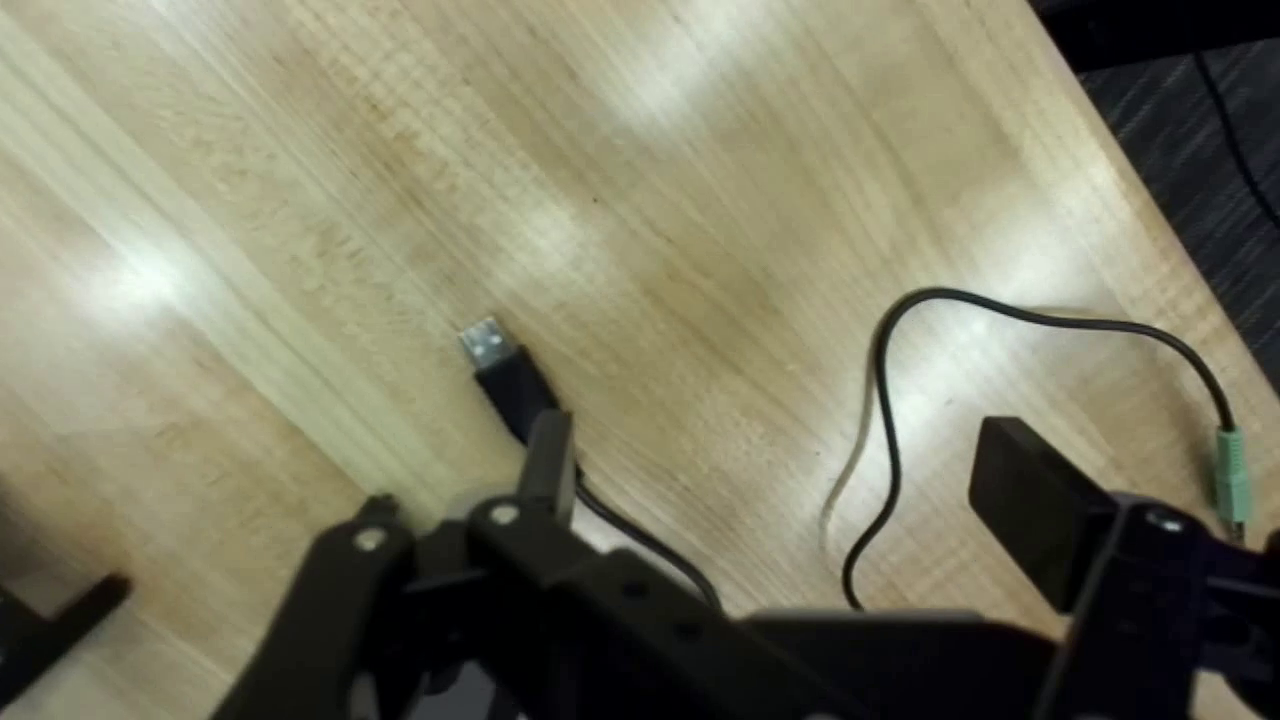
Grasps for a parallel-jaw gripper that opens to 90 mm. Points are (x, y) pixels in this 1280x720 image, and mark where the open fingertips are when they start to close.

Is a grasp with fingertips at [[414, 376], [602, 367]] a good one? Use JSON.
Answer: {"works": false, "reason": "slips"}

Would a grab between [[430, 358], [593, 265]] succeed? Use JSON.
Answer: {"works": false, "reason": "slips"}

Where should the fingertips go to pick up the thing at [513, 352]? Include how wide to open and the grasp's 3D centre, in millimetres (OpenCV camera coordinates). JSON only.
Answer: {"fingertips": [[448, 409], [570, 333]], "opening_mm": 44, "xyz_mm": [-39, 3, 217]}

